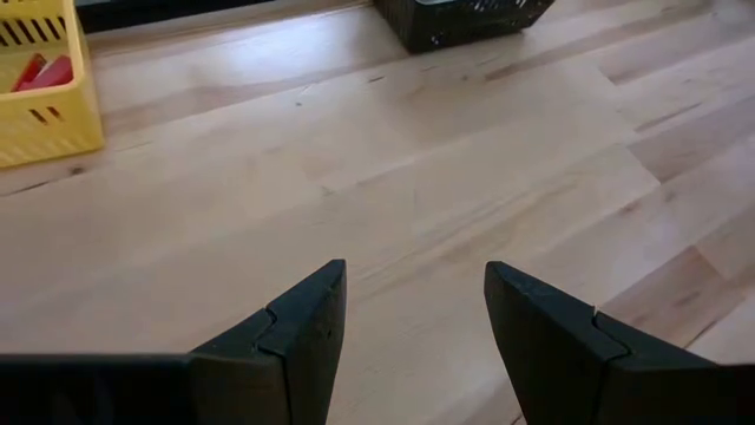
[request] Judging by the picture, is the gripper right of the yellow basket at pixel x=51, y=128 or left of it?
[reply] right
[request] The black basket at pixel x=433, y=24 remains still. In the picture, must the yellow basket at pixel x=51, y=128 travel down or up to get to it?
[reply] up
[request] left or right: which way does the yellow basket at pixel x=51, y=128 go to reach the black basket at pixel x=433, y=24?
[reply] right
